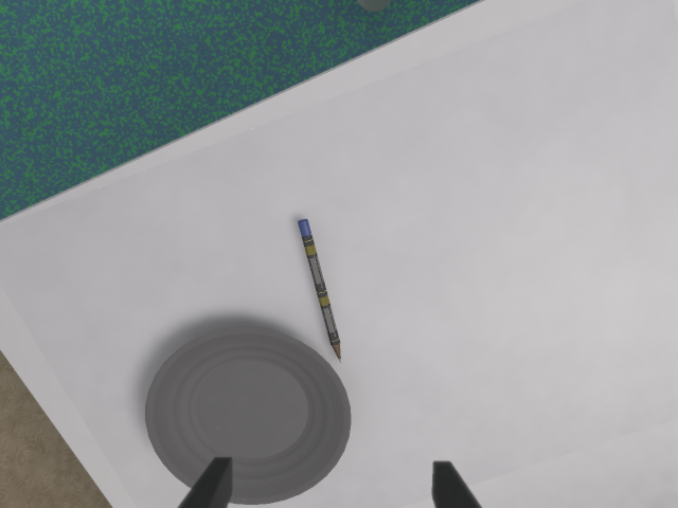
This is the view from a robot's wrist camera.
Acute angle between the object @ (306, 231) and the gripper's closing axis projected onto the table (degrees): 75°
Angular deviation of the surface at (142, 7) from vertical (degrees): 90°
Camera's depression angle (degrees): 75°
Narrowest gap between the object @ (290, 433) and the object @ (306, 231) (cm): 1.5 cm
